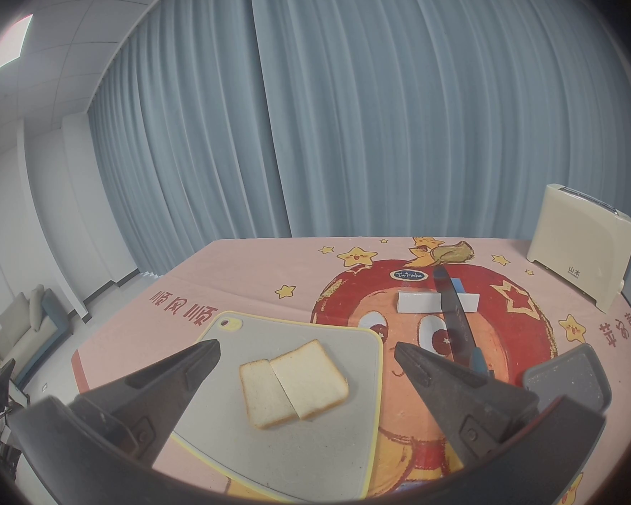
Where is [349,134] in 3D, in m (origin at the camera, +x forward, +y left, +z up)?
(0.752, -0.158, 0.531)

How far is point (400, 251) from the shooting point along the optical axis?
0.377m

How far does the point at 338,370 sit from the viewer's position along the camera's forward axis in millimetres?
174

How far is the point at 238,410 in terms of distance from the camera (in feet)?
0.467

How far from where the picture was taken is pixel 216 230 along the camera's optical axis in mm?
1263

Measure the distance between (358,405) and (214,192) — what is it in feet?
4.502

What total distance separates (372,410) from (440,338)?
11.5 centimetres

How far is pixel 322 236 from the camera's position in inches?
40.83

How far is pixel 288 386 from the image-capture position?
164 millimetres

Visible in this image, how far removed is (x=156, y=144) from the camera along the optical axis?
1054mm

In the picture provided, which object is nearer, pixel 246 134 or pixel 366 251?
pixel 366 251

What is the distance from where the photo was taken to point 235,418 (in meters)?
0.135

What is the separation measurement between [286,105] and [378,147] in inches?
19.03

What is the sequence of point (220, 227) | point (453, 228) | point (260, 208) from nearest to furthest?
point (453, 228) → point (260, 208) → point (220, 227)

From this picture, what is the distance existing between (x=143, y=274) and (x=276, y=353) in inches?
130.36

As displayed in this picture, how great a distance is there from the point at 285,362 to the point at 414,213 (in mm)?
866

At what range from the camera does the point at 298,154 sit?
857 millimetres

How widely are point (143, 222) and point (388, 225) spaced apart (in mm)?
2330

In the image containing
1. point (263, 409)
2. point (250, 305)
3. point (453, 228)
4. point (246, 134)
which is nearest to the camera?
point (263, 409)

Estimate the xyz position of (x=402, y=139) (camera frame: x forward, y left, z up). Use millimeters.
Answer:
(681, -375, 482)

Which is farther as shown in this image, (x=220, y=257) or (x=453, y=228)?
(x=453, y=228)

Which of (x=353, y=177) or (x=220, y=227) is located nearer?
(x=353, y=177)

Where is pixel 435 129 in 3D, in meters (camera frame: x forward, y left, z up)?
(0.612, -0.506, 0.515)
